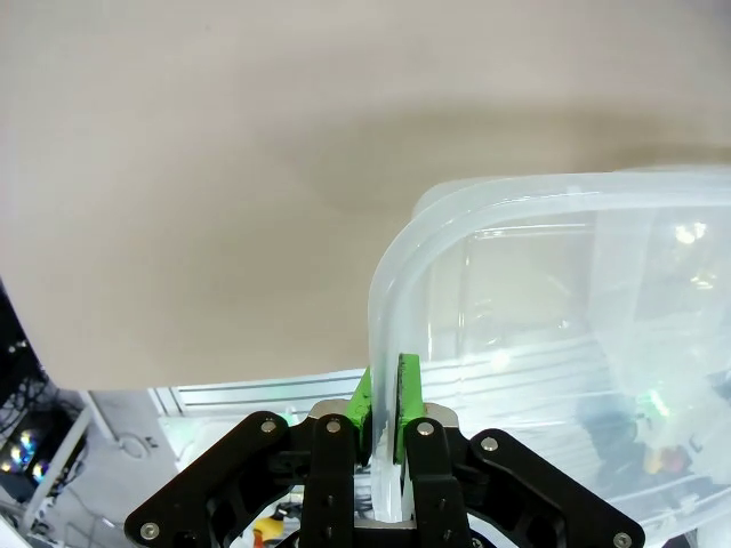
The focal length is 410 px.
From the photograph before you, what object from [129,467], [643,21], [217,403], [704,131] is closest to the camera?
[643,21]

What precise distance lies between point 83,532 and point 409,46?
3332 millimetres

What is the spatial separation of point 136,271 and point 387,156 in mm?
257

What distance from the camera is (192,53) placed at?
275 millimetres

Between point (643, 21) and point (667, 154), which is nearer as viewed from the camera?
point (643, 21)

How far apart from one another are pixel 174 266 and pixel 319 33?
0.24 meters

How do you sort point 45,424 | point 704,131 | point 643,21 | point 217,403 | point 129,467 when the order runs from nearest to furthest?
point 643,21
point 704,131
point 217,403
point 45,424
point 129,467

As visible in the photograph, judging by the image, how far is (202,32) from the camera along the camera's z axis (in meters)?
0.27

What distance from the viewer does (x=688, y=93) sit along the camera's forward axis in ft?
0.95

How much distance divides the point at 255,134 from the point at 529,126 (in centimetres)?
22.5

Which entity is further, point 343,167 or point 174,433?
point 174,433

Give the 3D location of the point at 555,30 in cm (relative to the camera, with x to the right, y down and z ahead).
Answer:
(15.7, -20.7, 27.4)

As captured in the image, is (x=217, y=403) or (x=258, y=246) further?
(x=217, y=403)

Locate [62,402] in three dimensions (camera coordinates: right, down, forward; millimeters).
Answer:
(-1454, 587, 1546)

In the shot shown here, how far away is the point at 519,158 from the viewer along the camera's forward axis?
32.4 cm

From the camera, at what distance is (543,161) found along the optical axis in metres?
0.33

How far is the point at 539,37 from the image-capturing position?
0.909ft

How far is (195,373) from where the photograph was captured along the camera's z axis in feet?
1.35

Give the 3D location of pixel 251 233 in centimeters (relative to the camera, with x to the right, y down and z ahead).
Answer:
(-9.8, -4.0, 34.5)

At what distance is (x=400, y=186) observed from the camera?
0.33m

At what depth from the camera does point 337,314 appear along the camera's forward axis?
38.3cm

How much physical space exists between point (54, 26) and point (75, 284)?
10.36 inches

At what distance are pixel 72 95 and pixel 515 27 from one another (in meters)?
0.39
